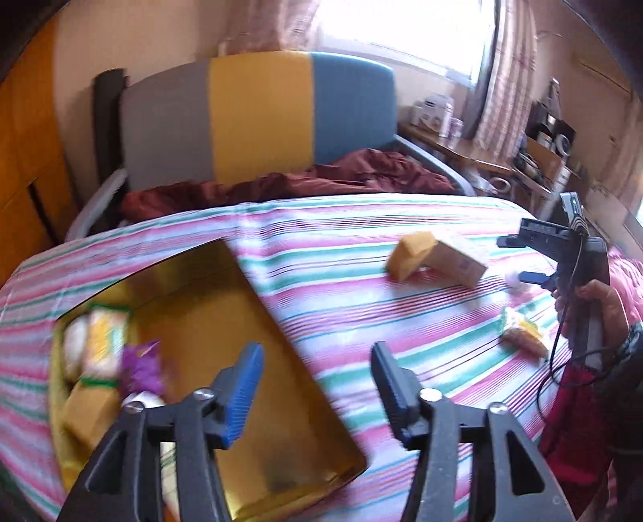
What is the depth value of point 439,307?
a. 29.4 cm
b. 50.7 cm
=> a.
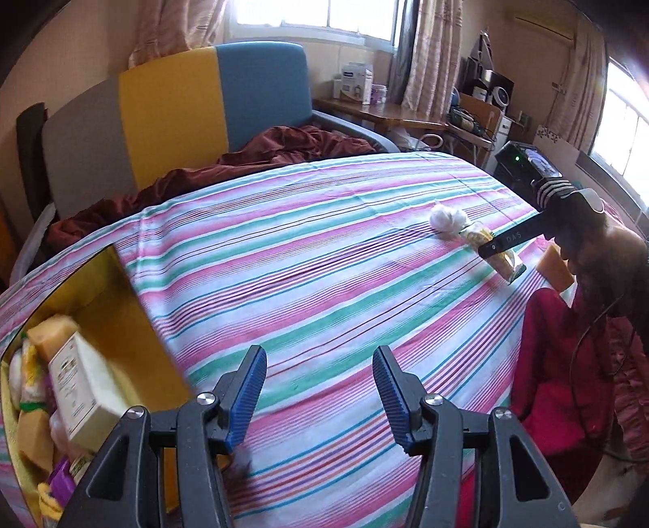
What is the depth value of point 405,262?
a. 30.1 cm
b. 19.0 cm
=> a.
